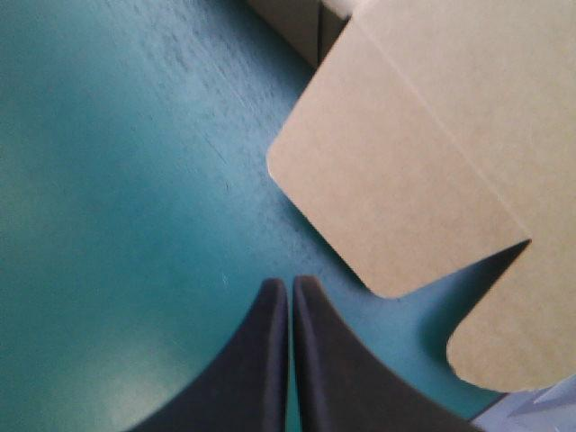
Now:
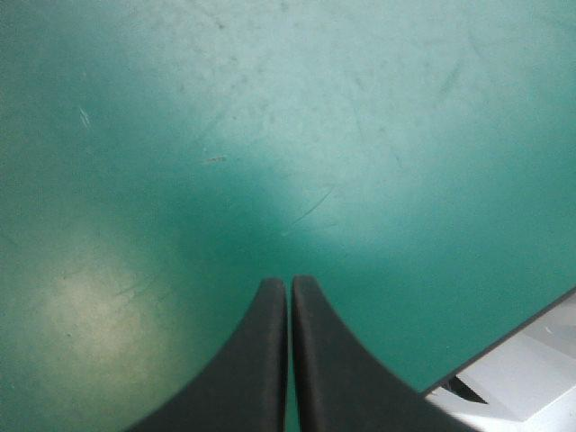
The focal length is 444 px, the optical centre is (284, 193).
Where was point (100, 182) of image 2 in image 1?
[231, 315]
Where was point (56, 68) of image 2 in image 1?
[212, 254]
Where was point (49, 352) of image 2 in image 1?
hidden
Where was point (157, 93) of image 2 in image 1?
[263, 265]
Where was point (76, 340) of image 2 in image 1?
hidden
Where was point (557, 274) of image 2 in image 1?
hidden
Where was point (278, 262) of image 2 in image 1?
hidden
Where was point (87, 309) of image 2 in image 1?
hidden
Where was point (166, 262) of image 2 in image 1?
hidden
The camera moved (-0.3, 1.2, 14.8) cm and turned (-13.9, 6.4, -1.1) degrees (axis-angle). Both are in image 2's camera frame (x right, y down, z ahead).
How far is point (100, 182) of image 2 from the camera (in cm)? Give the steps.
Match in image 1: (231, 315)
Lens distortion: small
Corrected for the turn = (231, 315) rotated by (13.9, -6.4, 1.1) degrees = (181, 204)
Disparity in x = 181 - 100 = 81 px
Pixels from centre = 181 - 284 = -103 px
Depth = (focal length × move right - pixels from centre × move ahead) / disparity = (444 × (-0.3) - (-103) × 14.8) / 81 = (-133.2 - (-1524.4)) / 81 = 1391.2 / 81 = 17.2 cm
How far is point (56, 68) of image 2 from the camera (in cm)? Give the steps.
Match in image 1: (212, 254)
Lens distortion: small
Corrected for the turn = (212, 254) rotated by (13.9, -6.4, 1.1) degrees = (160, 144)
Disparity in x = 160 - 56 = 104 px
Pixels from centre = 160 - 284 = -124 px
Depth = (focal length × move right - pixels from centre × move ahead) / disparity = (444 × (-0.3) - (-124) × 14.8) / 104 = (-133.2 - (-1835.2)) / 104 = 1702 / 104 = 16.4 cm
